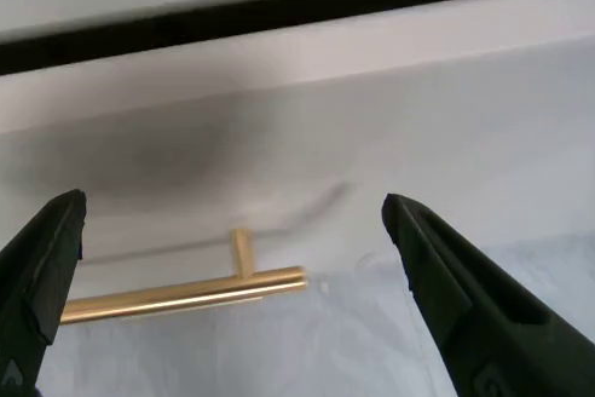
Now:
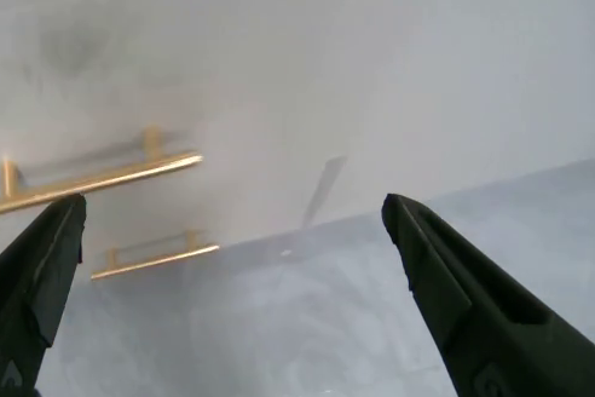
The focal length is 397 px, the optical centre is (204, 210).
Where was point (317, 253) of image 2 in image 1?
[362, 283]
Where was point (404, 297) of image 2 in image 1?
hidden
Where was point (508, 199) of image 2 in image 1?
[584, 242]
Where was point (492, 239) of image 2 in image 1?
[563, 286]
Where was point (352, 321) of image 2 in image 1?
[396, 363]
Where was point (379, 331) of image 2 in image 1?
[425, 377]
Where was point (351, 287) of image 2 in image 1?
[397, 325]
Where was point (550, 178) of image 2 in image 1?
out of view
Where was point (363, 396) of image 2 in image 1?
out of view
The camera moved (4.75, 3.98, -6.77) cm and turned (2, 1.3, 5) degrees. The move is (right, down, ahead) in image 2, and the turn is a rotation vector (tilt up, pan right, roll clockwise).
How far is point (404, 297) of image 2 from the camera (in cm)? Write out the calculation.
Match in image 1: hidden, so can't triangulate
Depth ~ 65.2 cm
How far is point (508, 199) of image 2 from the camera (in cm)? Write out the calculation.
Match in image 1: (584, 242)
Lens distortion: too large to triangulate
Depth ~ 69.4 cm
